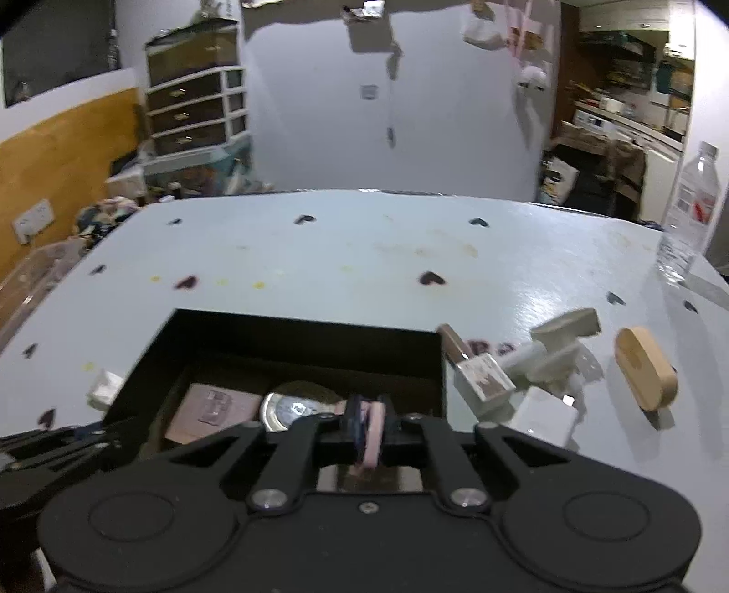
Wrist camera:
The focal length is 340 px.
Nearer to camera: pixel 156,187, or pixel 397,322?
[a] pixel 156,187
[b] pixel 397,322
Answer: b
Nearer to camera: pixel 634,321, or pixel 545,142?
[a] pixel 545,142
[b] pixel 634,321
Answer: b
Nearer to camera: pixel 445,201, or pixel 446,240?
[a] pixel 446,240
[b] pixel 445,201
Answer: a
Estimate the camera's range to pixel 630,112.
[a] 1749 millimeters
[b] 4942 millimeters
[c] 2473 millimeters
[d] 3496 millimeters
Answer: a
